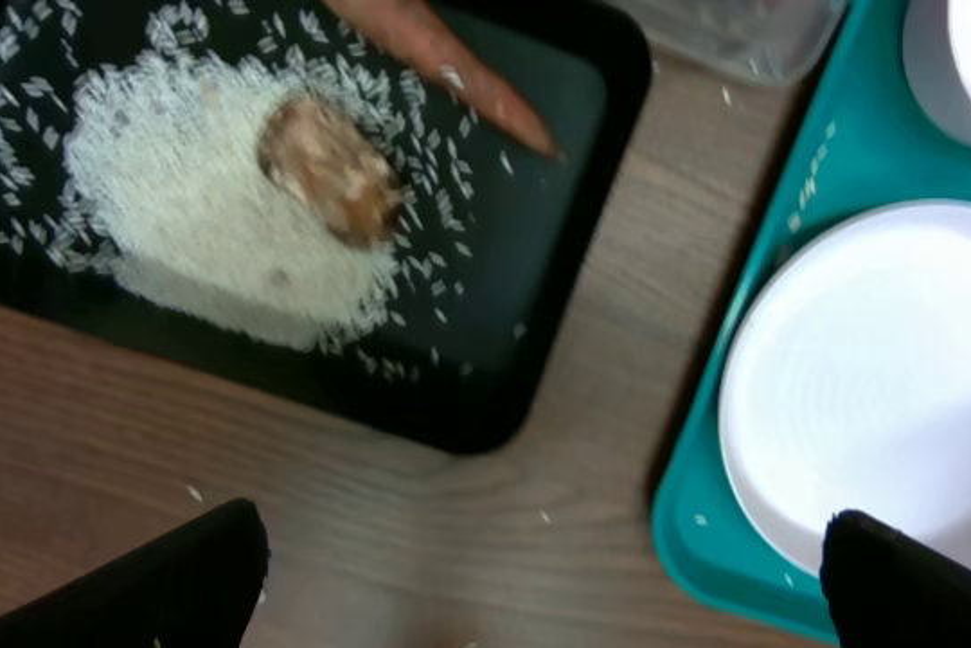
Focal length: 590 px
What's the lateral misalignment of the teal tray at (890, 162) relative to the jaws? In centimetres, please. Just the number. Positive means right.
+16.3
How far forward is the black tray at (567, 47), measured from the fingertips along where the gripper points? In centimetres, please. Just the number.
21.0
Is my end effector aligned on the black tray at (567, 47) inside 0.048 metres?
no
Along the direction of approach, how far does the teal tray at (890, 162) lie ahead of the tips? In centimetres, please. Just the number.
20.9
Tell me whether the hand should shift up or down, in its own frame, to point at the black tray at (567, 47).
up
